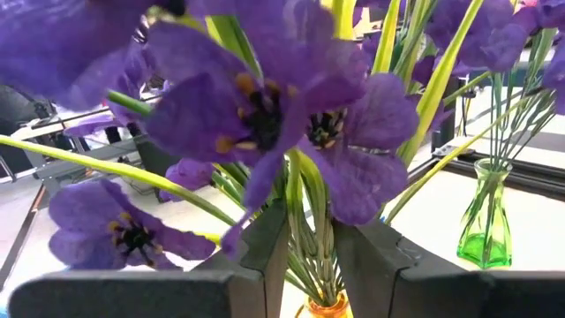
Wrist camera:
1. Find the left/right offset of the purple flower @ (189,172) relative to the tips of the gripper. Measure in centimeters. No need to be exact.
Left by 5 centimeters
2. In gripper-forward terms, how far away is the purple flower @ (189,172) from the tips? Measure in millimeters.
18 millimeters
